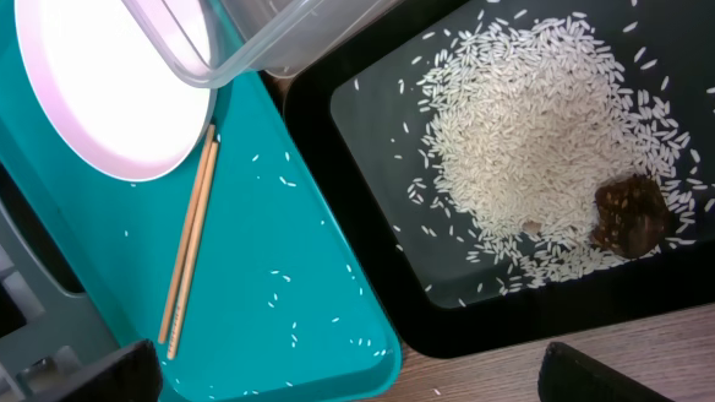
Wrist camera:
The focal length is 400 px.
> Horizontal alignment with the black tray seen at (x=673, y=281) requires moving which way, left or right?
right
> Should you shift left or right to be lined up with the chopstick seen at (x=211, y=128)?
left
> For alignment with the teal tray seen at (x=238, y=376), would you move the gripper left or right?
left
> Robot self-check: advance 4 centimetres in gripper direction; still short of the black tray seen at (x=673, y=281)? Return a boolean.
true
> Along the gripper's pointing direction, would the chopstick seen at (x=211, y=128) lie beyond a 13 centimetres advance? Return a boolean.
true
> How far from the camera would you say the teal tray seen at (x=238, y=376) is?
approx. 37.6 centimetres
